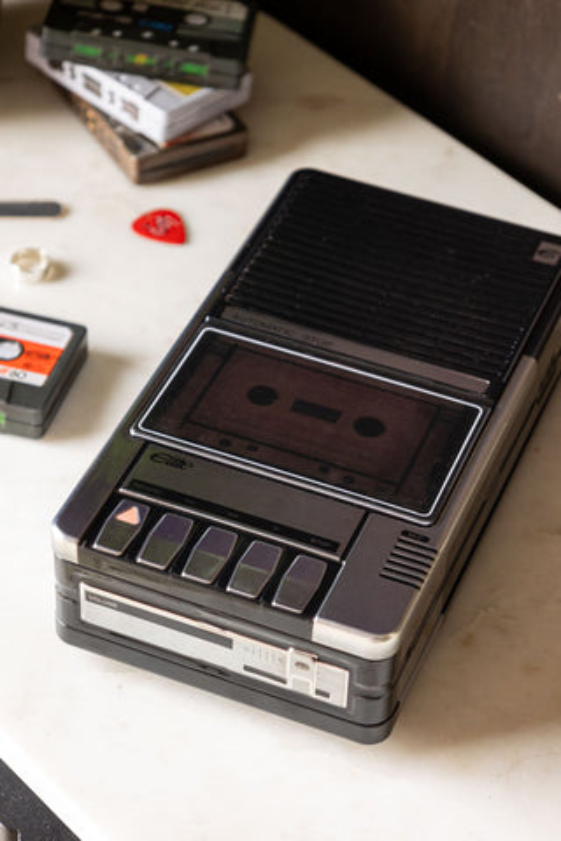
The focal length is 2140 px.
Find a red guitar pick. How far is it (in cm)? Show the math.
Position in the image: (162, 226)
Edges: (134, 221), (186, 233)
Span in the image = √((186 - 134)² + (233 - 221)²) = 53 px
Real span ≈ 2.7 cm
Distance from the camera = focal length × real span / span in the image = 2140 × 2.7 / 53 = 109.0 cm
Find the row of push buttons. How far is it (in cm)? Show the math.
Position in the image: (211, 556)
Edges: (104, 522), (318, 587)
Span in the image = √((318 - 104)² + (587 - 522)²) = 224 px
Real span ≈ 8.5 cm
Distance from the camera = focal length × real span / span in the image = 2140 × 8.5 / 224 = 81.2 cm
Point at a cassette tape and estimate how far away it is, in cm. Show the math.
Position in the image: (141, 97)
Edges: (27, 60), (242, 104)
Span in the image = √((242 - 27)² + (104 - 60)²) = 219 px
Real span ≈ 11.1 cm
Distance from the camera = focal length × real span / span in the image = 2140 × 11.1 / 219 = 108.5 cm
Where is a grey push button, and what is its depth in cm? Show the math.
Position in the image: (165, 540)
Edges: (146, 565), (184, 517)
Span in the image = √((184 - 146)² + (565 - 517)²) = 61 px
Real span ≈ 2.3 cm
Distance from the camera = focal length × real span / span in the image = 2140 × 2.3 / 61 = 80.7 cm
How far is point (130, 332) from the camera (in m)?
1.004
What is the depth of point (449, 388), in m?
0.883
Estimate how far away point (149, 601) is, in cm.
82.0
